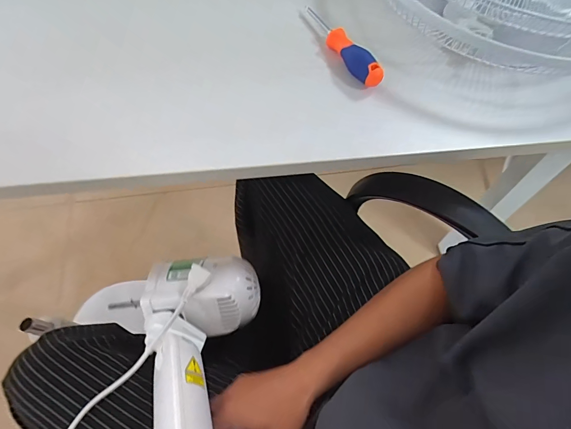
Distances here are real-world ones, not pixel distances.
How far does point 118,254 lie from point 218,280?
0.830 meters

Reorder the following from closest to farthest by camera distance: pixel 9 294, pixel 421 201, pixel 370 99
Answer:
pixel 370 99 → pixel 421 201 → pixel 9 294

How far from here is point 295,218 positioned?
20.96 inches

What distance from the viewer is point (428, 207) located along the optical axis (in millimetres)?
499

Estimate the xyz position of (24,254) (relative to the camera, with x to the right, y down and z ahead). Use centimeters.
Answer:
(-82.3, 12.5, 103.7)

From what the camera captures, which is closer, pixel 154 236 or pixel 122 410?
pixel 122 410

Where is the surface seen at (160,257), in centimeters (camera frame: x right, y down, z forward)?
(-44.8, 15.3, 119.0)

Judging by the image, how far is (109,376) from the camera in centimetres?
42.3

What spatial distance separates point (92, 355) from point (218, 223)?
1.993ft

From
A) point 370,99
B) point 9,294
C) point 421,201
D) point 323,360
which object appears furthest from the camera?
point 9,294

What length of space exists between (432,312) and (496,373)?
0.120m

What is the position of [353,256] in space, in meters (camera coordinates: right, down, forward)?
(0.101, 0.062, 0.499)

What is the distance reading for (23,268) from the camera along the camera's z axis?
1.041 m

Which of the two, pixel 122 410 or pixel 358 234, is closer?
pixel 122 410

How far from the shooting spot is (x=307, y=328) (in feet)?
1.555

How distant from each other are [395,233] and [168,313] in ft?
3.190

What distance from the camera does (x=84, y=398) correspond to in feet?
1.322

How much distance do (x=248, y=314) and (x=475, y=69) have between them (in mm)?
491

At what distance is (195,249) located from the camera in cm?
107.2

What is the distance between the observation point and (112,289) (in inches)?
41.25

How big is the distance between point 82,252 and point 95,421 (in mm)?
853

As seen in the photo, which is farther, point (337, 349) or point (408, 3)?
point (408, 3)

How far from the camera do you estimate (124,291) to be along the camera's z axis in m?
1.041
